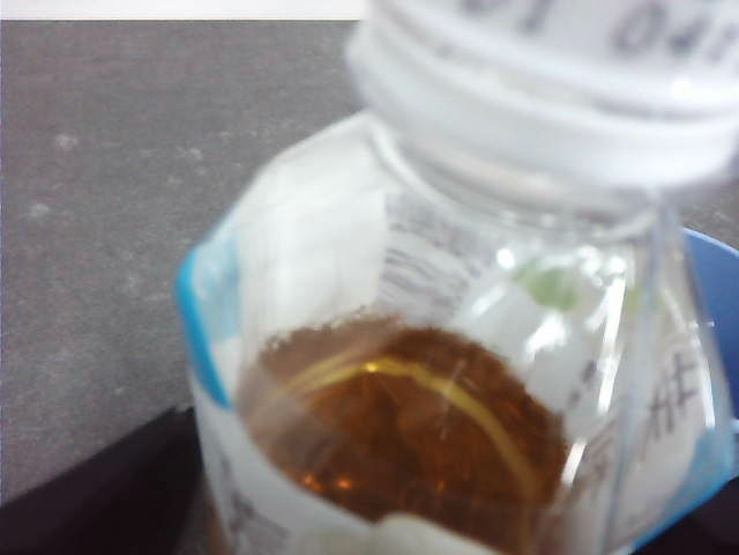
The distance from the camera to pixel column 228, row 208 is 13 inches.
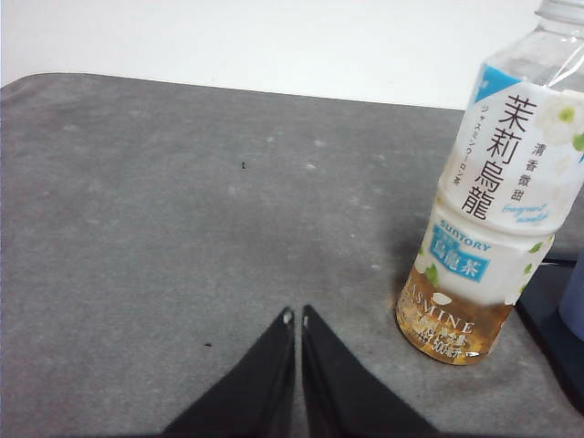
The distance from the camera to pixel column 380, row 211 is 16 inches.
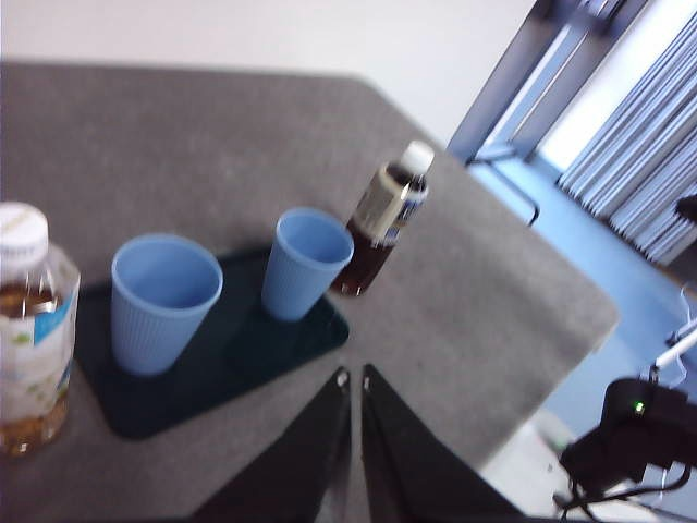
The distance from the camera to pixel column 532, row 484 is 22 inches.
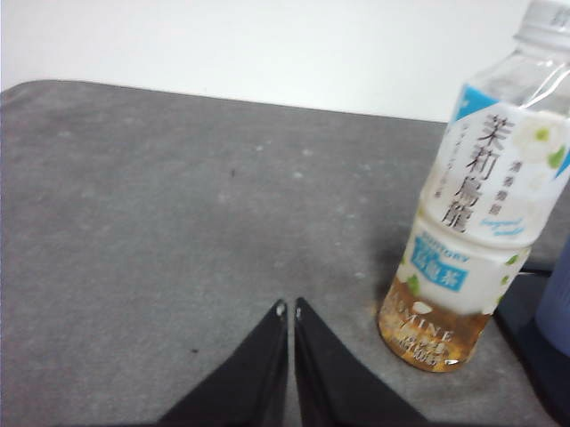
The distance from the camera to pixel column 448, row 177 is 8 inches.
